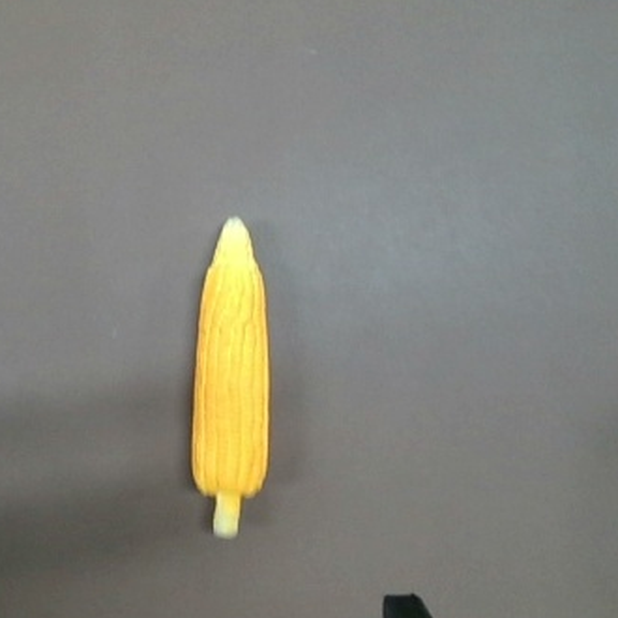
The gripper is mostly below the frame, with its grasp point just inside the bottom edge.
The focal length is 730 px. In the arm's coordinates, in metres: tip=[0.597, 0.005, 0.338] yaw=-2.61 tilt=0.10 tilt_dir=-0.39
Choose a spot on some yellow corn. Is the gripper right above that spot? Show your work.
Yellow corn: at (229, 441)
Going straight down, the gripper lands at: (228, 417)
Error right in the picture ≈ 0.001 m
Error up in the picture ≈ -0.014 m
Picture right, in the arm's axes = (cos(yaw), sin(yaw)) = (cos(-2.61), sin(-2.61)) = (-0.862, -0.507)
Picture up, in the arm's axes = (-sin(yaw), cos(yaw)) = (0.507, -0.862)
Move = error right · picture right + error up · picture up = 0.001 · (-0.862, -0.507) + (-0.014) · (0.507, -0.862) = (-0.008, 0.012) m
Goal = tip + move = (0.597, 0.005) + (-0.008, 0.012) = (0.589, 0.017) m
Length of the move = √((-0.008)² + 0.012²) = 0.014 m
Lined up (within 0.02 m)? 0.014 < 0.02, so yes
